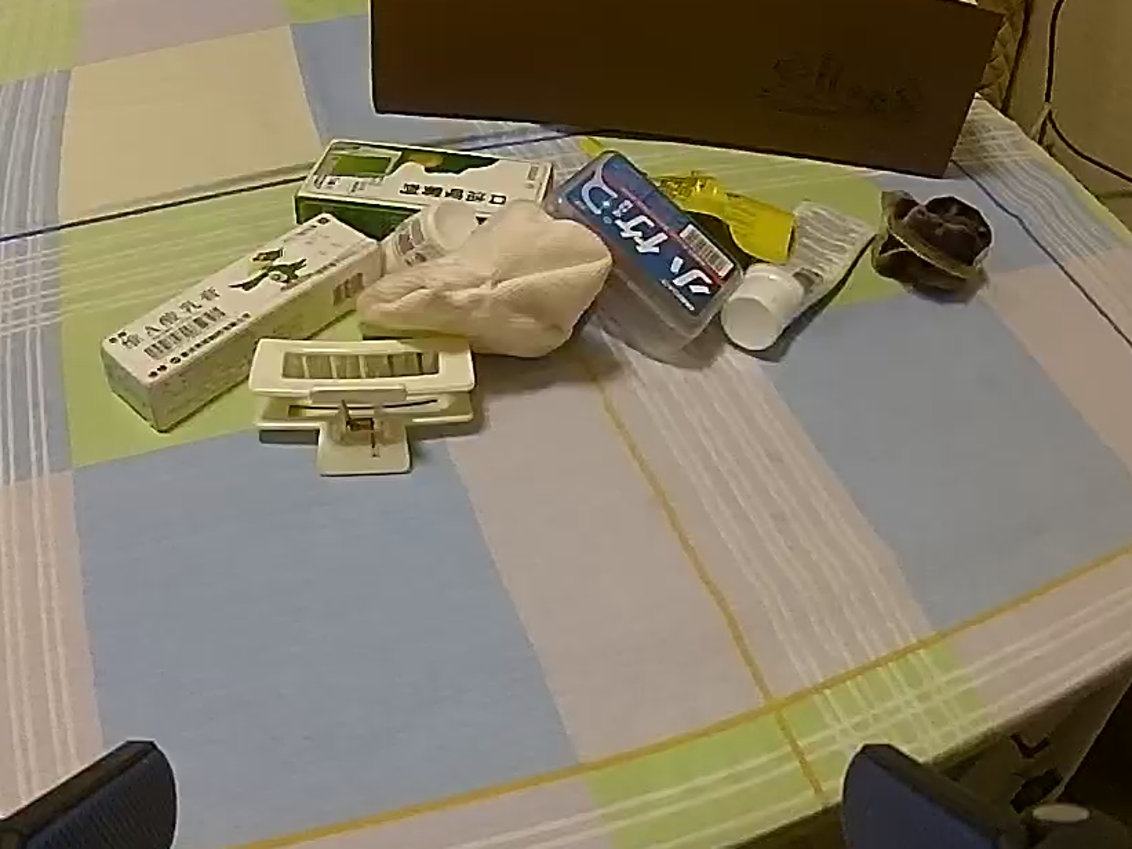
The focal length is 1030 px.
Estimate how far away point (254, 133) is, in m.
0.538
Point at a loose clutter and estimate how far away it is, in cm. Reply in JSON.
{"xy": [523, 277], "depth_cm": 38.7}
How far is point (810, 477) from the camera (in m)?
0.405
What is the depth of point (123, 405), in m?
0.409
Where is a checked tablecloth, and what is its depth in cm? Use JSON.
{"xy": [288, 622], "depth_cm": 35.0}
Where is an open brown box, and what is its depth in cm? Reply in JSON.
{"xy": [674, 29], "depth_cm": 49.9}
